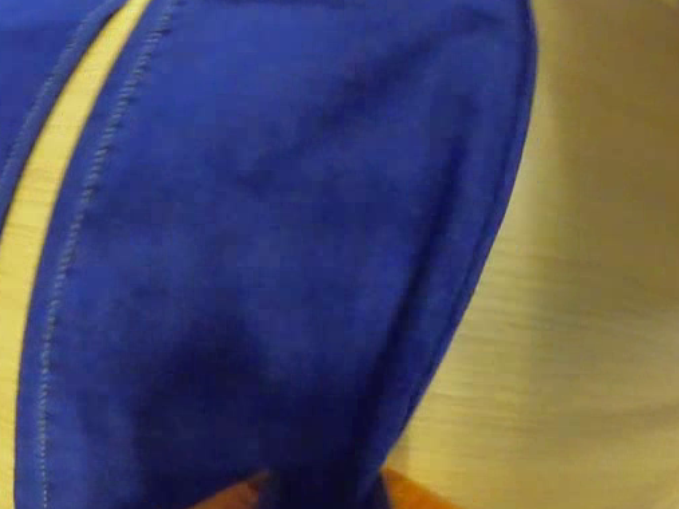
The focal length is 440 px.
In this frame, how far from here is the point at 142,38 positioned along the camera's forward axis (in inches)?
5.68

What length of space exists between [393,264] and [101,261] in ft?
0.318

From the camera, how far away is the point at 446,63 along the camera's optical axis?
141mm

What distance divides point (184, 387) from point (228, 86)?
117 millimetres

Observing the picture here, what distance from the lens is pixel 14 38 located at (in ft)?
0.485

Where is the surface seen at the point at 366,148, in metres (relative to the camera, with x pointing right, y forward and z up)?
(0.009, 0.136, 0.040)

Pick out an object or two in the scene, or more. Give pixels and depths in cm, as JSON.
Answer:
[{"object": "counter", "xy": [632, 237], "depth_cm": 13.4}, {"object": "jeans", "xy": [269, 197], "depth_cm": 13.3}]

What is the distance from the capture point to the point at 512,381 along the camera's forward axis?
4.96 inches

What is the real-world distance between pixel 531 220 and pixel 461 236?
0.093 feet

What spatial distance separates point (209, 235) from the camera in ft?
0.428

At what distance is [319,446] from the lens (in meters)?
0.119

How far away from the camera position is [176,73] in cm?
14.0

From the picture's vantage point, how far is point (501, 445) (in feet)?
0.401

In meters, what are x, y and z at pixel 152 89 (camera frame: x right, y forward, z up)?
(-0.069, 0.139, 0.072)

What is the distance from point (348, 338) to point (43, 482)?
13.8 cm
